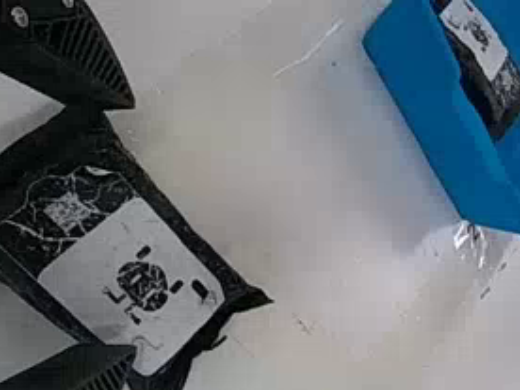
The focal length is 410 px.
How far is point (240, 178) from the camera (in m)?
0.250
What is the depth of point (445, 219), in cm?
35.5
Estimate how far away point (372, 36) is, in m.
0.297
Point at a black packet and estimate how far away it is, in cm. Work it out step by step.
Pixel: (63, 221)
Edges: (50, 319), (163, 194)
Apparent size = sqrt((163 - 50)^2 + (319 - 194)^2) = 169 px
Physical size ≈ 7.3 cm
Depth = focal length * physical size / apparent size = 410 * 7.3 / 169 = 17.7 cm
